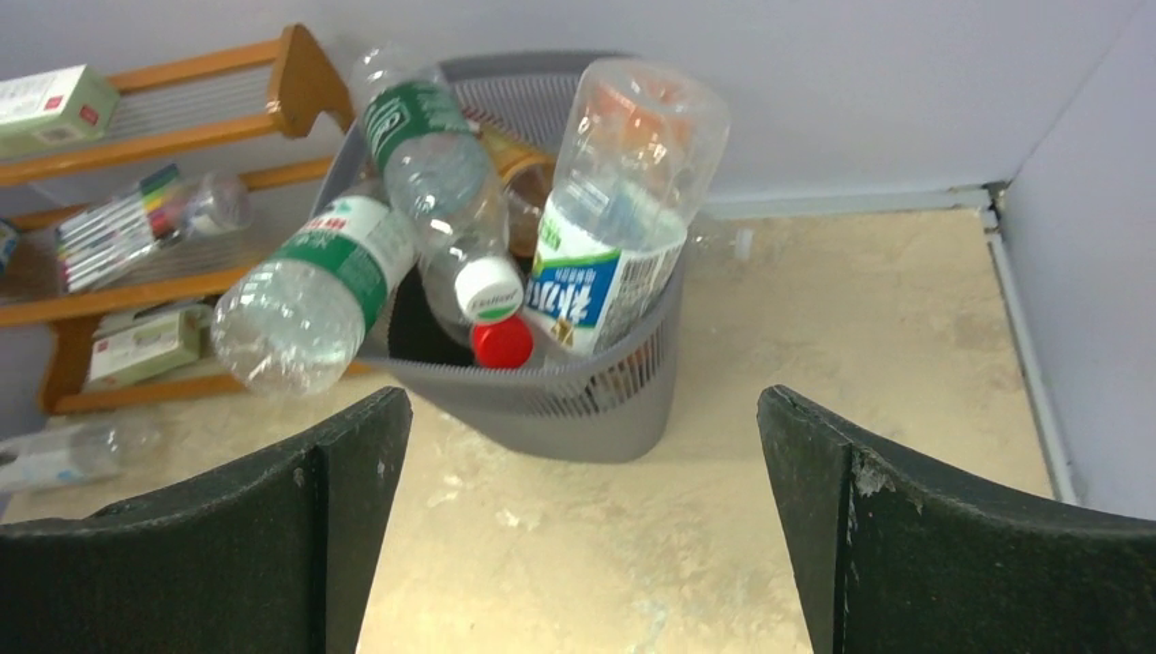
Which would be the incorrect pick if the instruction was 'take the one on the left in this view', the bottle at x=295, y=316 or the white cap at x=487, y=285?
The white cap
Sweeping the gripper from the image's left edge toward its right edge, which object does it meet first, the white cap at x=487, y=285 or the bottle at x=295, y=316?
The bottle
